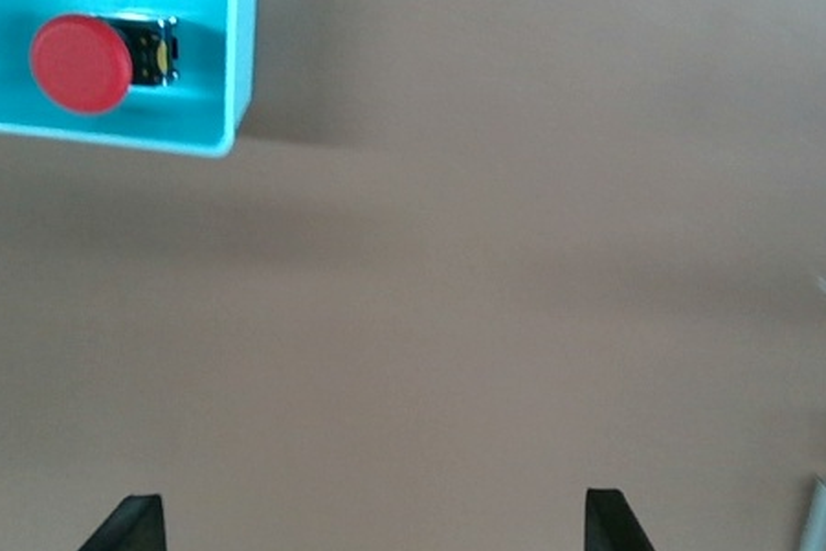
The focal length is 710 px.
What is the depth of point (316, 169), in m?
0.374
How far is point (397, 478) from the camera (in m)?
0.443
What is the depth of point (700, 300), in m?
0.406
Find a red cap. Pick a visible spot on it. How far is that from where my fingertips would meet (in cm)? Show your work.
Where the fingertips would meet: at (379, 508), depth ≈ 16.4 cm
Red cap: at (81, 65), depth ≈ 27.7 cm
Ahead = object depth − fingertip depth = 27.7 − 16.4 = 11.3 cm
Right of the fingertips ≈ -12.4 cm
Down from the fingertips ≈ -13.1 cm
Total distance = √(ahead² + right² + down²) = √(11.3² + (-12.4)² + (-13.1)²) = 21.3 cm
